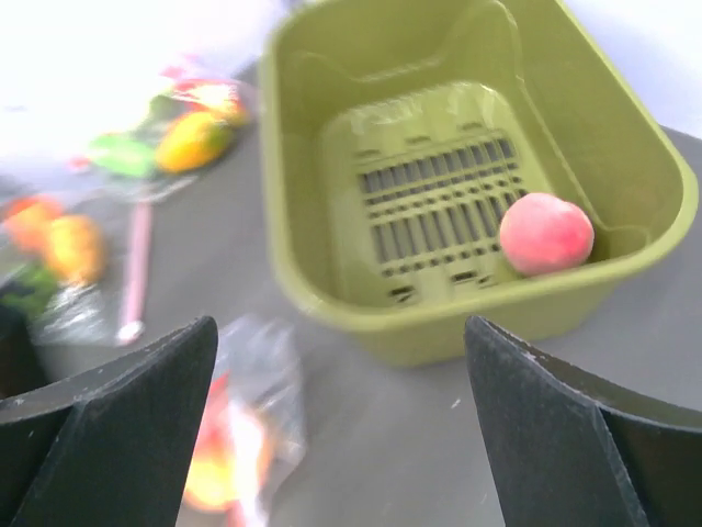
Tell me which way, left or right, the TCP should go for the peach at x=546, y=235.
It's right for the peach at x=546, y=235.
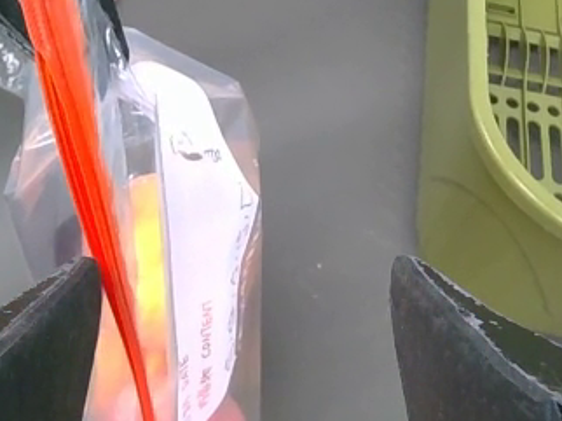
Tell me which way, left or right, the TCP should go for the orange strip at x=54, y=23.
It's left for the orange strip at x=54, y=23.
